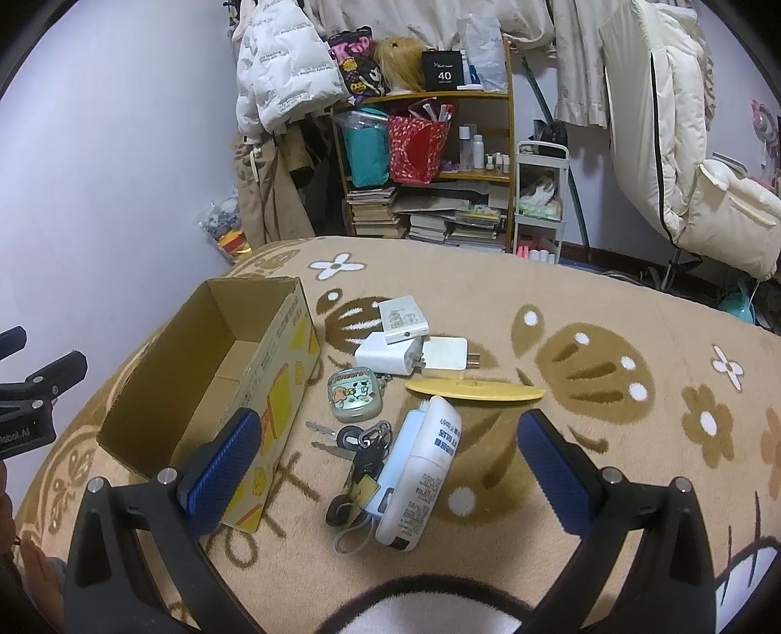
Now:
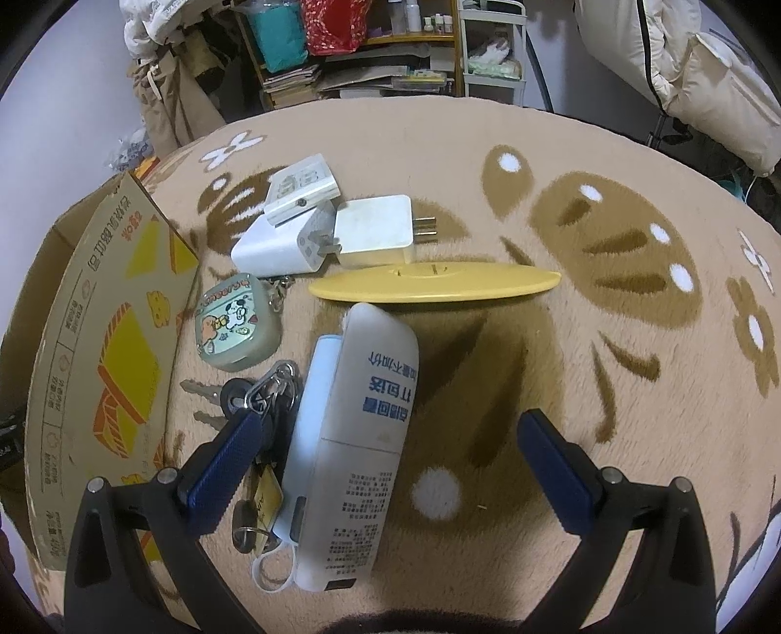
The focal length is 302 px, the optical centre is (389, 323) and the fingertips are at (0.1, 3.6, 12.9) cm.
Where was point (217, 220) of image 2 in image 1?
[334, 324]
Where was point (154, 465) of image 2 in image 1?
[272, 468]
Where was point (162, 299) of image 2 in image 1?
[301, 367]
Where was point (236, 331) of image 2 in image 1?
[360, 399]
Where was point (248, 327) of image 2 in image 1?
[368, 398]
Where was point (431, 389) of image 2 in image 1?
[465, 446]
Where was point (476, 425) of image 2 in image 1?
[488, 466]
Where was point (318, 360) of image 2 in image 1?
[408, 420]
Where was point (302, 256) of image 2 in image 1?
[404, 365]
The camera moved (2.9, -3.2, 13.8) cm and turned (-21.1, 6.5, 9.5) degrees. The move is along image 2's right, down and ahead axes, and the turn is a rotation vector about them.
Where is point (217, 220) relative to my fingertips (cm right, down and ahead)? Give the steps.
Match in image 1: (334, 324)
Lens distortion: too large to triangulate
Estimated depth: about 23.6 cm
Right of the camera: about -15.9 cm
Down from the camera: about -9.6 cm
From the fingertips = (right, down, depth) - fingertips = (-15.9, -9.6, 23.6) - (0.1, 3.6, 12.9) = (-16.0, -13.2, 10.7) cm
If I closed now, would that point be between the fingertips? no
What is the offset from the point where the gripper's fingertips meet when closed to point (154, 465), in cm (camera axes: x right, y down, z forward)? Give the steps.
Match in image 1: (272, 468)
Lens distortion: too large to triangulate
Estimated depth: about 13.6 cm
Right of the camera: about -15.4 cm
Down from the camera: about 9.3 cm
From the fingertips = (right, down, depth) - fingertips = (-15.4, 9.3, 13.6) - (0.1, 3.6, 12.9) = (-15.5, 5.7, 0.7) cm
If I closed now, would that point be between the fingertips? no
